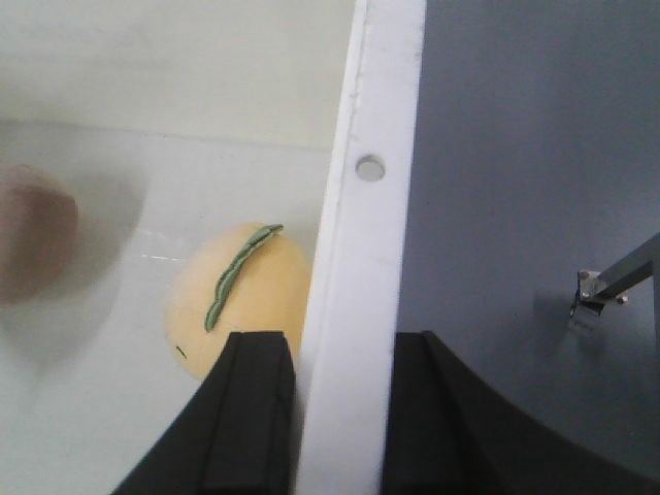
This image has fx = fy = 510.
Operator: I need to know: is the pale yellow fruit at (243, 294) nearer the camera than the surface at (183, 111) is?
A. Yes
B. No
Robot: A
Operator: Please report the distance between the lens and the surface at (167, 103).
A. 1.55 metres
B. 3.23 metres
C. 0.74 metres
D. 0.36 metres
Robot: D
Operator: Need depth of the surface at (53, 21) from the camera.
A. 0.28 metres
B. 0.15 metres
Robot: A
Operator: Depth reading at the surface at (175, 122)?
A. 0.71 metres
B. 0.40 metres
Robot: B
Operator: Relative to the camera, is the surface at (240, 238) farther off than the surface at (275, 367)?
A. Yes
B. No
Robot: A
